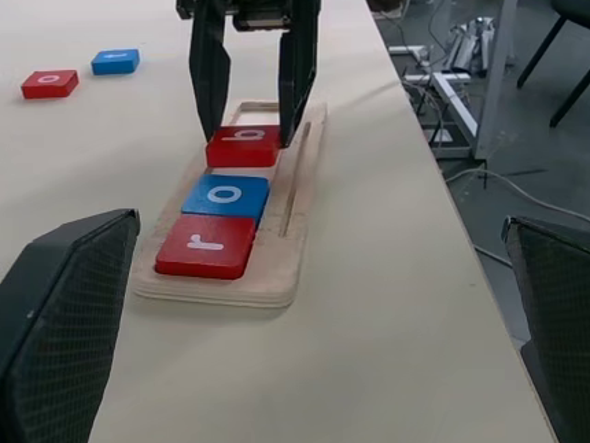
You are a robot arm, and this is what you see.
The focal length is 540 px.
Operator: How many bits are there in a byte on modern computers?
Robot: Eight bits
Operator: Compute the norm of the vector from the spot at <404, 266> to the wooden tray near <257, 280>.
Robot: about 6.4 centimeters
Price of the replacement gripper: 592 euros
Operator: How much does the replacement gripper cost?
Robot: 592 euros
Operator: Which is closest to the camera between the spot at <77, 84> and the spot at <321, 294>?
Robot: the spot at <321, 294>
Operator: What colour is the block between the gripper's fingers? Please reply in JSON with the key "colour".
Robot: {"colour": "red"}
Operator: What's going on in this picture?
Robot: Black gripper fingers are holding a lettered block at a wooden tray that has other blocks in it, while two more blocks lie on the pale table.
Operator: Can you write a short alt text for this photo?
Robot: A black gripper holds a lettered block over a wooden tray on a table.
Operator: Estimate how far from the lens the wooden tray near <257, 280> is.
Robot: about 20.9 centimeters
